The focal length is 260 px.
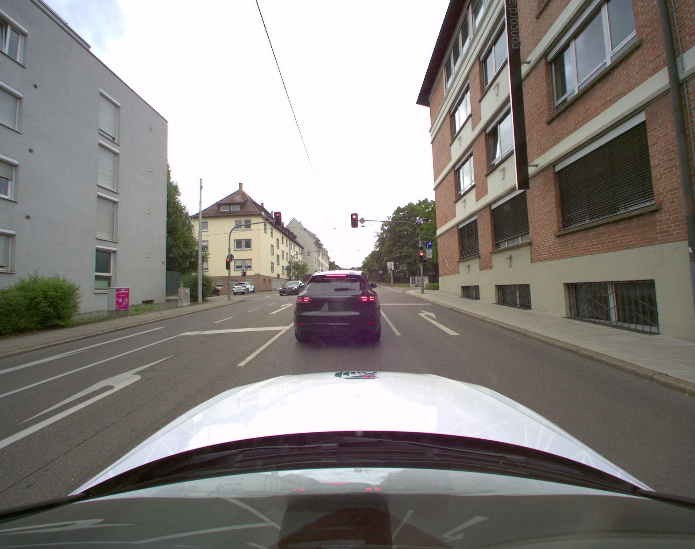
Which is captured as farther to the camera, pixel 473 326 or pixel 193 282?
pixel 193 282

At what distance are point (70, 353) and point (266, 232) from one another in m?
36.3

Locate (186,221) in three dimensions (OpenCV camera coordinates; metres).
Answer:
(-13.29, -4.07, 20.83)

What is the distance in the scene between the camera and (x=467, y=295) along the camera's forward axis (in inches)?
611

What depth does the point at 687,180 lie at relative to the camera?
16.3ft

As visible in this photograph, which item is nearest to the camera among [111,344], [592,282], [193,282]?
[111,344]

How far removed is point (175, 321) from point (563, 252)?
47.1 ft

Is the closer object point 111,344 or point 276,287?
point 111,344

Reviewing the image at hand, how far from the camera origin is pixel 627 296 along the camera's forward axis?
624cm

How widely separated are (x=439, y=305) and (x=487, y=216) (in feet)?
15.7

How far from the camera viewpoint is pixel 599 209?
6.88m

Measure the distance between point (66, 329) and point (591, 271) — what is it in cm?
1645

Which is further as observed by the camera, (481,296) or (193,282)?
(193,282)

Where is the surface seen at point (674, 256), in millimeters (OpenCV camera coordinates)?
(6480, -331, 5229)

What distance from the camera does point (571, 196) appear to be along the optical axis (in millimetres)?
7828

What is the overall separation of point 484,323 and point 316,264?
66373mm

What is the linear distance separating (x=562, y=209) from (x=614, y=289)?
9.28 feet

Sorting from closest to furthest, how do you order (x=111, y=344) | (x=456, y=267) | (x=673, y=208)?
(x=673, y=208) → (x=111, y=344) → (x=456, y=267)

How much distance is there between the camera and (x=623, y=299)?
20.7 feet

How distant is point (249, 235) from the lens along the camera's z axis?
37.8m

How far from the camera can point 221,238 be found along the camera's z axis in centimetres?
3786

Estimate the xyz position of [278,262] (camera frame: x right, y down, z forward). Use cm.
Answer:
(-1334, -195, 4697)

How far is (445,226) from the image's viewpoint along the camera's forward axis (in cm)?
1814
